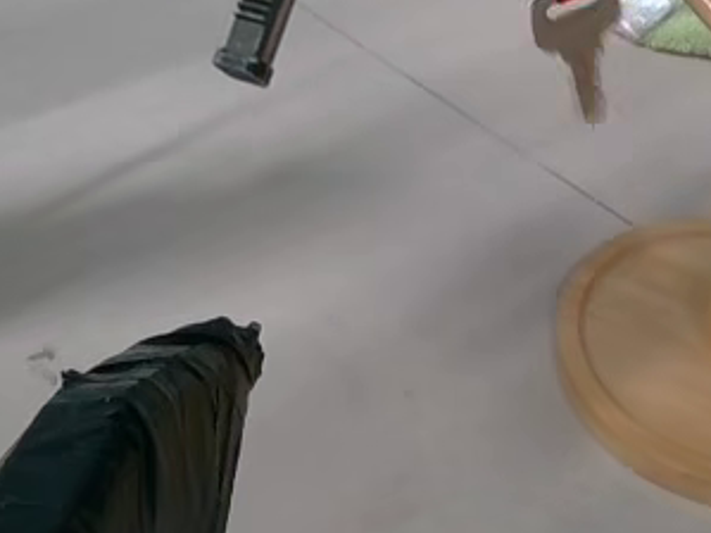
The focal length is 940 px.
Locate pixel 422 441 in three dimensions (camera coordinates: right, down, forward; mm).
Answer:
(21, 55, 295)

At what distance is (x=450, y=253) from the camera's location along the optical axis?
1.167ft

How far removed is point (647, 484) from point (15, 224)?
0.836 feet

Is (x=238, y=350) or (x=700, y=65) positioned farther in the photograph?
(x=700, y=65)

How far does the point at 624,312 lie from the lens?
0.31m

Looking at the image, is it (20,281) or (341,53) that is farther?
(341,53)

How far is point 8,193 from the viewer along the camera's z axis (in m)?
0.39

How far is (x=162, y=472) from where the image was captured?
0.08m

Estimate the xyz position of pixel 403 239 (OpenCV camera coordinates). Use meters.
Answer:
(0.019, -0.011, 0.362)

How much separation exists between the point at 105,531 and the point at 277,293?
277mm

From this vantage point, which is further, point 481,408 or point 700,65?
point 700,65

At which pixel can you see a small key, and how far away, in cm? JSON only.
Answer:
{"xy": [574, 36], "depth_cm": 21.3}

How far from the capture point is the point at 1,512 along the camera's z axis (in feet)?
0.21

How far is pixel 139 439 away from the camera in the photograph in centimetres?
7.4

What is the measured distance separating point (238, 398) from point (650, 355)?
22.3cm

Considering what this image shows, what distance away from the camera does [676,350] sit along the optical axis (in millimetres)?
298

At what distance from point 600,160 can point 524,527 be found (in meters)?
0.18

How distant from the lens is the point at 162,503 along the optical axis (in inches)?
3.06
